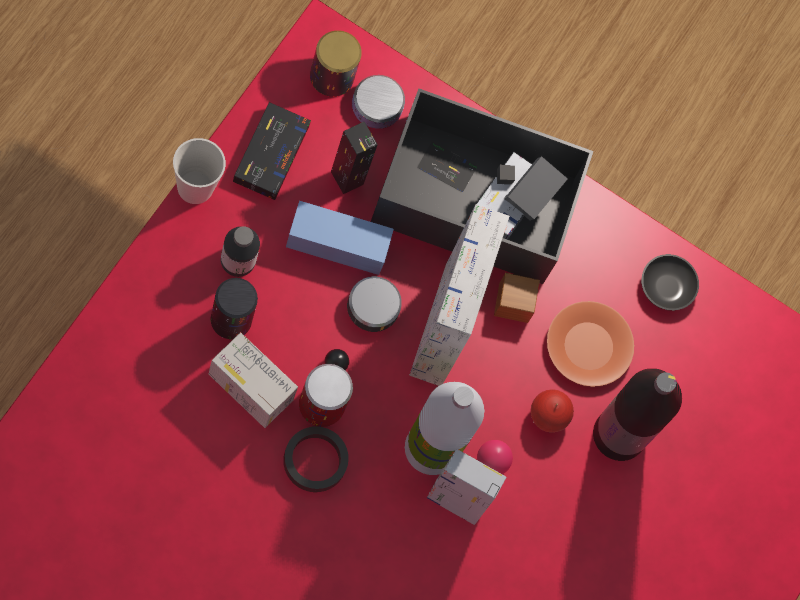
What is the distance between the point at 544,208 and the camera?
156.53 inches

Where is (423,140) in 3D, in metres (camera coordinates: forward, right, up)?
(3.983, 0.039, 0.263)

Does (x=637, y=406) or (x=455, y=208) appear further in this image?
(x=455, y=208)

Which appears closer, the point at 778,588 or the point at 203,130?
the point at 778,588

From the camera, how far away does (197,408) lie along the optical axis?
149.39 inches

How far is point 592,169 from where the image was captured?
482.5cm

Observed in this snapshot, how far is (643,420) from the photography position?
3643 mm

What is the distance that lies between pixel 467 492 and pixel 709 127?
1477mm

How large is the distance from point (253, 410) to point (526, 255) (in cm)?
50.1

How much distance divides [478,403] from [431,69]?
4.580 ft

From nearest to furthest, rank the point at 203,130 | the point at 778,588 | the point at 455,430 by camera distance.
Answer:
the point at 455,430
the point at 778,588
the point at 203,130

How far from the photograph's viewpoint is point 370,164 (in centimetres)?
385.8

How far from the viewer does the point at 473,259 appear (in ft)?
11.895

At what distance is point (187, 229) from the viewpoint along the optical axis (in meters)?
3.882

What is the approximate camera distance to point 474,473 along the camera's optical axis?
3.631 metres

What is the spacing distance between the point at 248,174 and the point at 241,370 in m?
0.348

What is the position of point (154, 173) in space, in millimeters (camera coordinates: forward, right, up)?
(4695, -478, 246)
